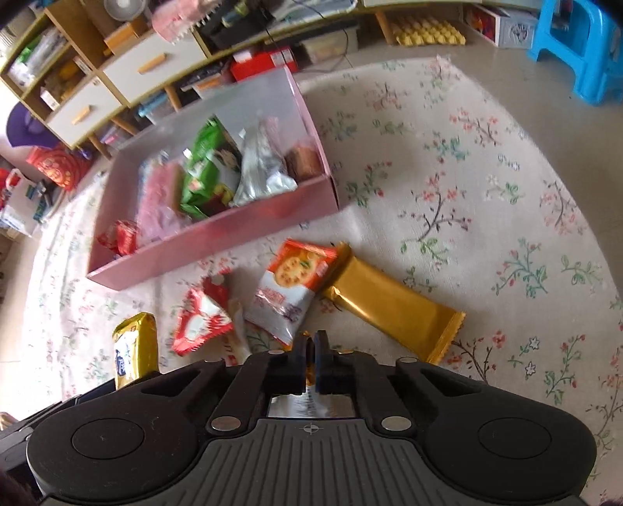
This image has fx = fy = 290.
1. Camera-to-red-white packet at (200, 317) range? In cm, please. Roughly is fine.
18
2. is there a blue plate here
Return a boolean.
false
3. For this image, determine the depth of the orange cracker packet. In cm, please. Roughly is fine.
20
